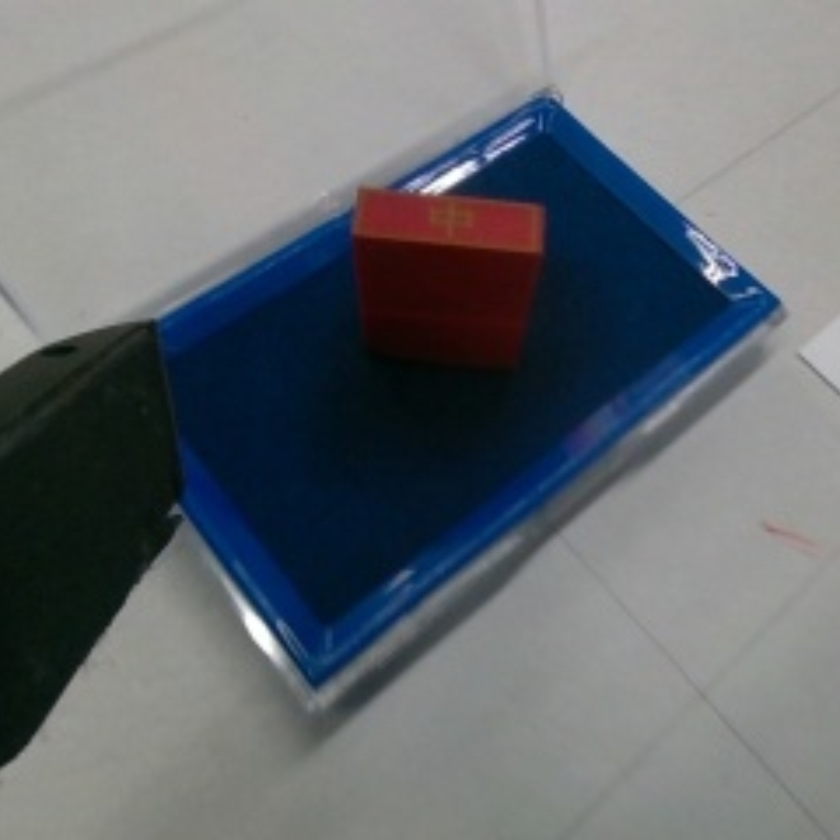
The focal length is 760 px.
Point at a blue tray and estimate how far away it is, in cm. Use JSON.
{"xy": [369, 463], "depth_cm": 15.5}
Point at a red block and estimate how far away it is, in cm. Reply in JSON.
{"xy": [446, 246], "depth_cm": 13.7}
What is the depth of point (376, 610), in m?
0.142
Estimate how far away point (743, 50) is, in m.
0.238
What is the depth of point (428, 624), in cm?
15.6
